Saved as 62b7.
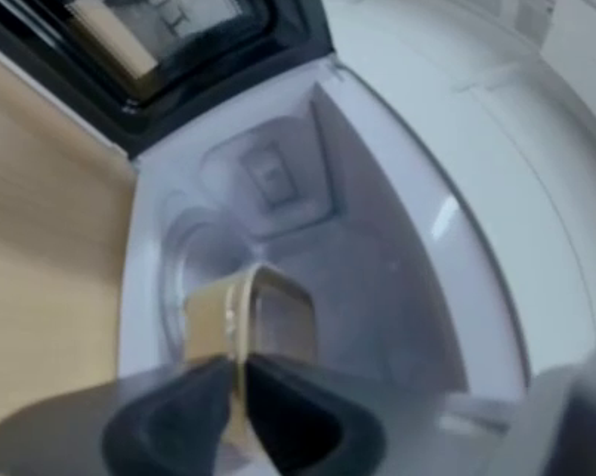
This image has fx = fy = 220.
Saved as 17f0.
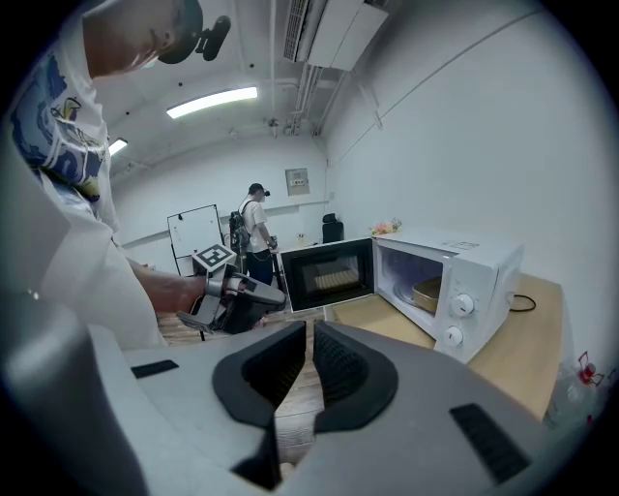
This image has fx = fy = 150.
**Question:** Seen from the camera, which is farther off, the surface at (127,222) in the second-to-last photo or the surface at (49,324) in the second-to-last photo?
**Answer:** The surface at (127,222) in the second-to-last photo.

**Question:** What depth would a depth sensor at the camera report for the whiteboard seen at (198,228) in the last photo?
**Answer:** 242.6 cm.

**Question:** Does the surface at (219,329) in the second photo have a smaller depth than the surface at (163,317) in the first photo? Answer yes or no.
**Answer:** No.

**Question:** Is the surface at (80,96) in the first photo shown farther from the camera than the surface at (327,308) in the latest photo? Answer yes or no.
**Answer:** No.

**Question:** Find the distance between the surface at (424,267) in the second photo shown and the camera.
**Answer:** 54.9 cm.

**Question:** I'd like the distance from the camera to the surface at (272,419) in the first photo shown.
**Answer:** 8.0 cm.

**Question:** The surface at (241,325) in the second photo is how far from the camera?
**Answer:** 22.1 cm.

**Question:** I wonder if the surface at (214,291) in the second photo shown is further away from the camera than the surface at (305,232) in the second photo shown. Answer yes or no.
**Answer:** No.

